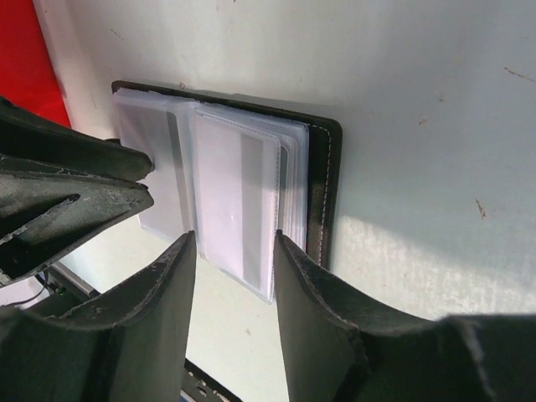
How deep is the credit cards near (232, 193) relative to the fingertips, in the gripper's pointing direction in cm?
3.3

